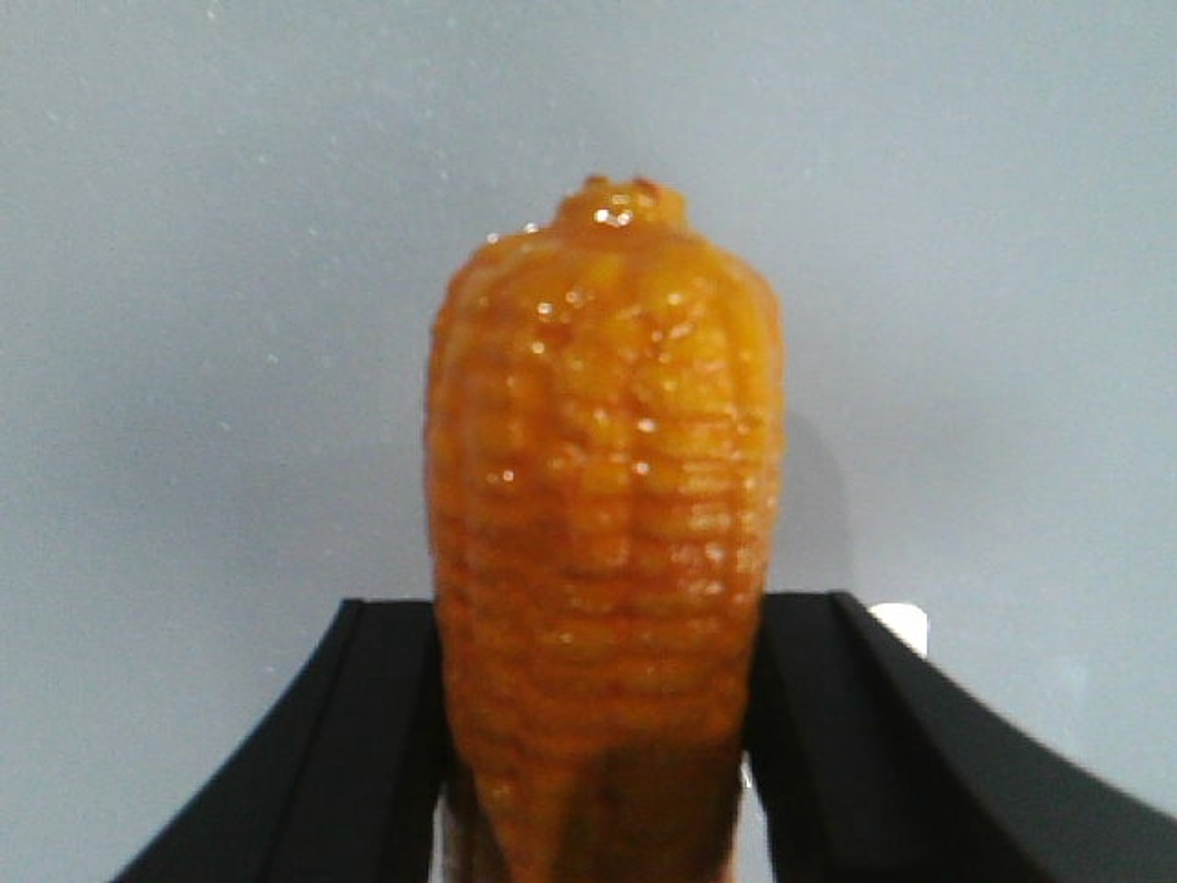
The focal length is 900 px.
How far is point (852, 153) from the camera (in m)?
0.151
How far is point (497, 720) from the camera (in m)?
0.094
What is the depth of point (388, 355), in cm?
15.9
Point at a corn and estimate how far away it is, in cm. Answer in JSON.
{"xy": [607, 403], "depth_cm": 8.7}
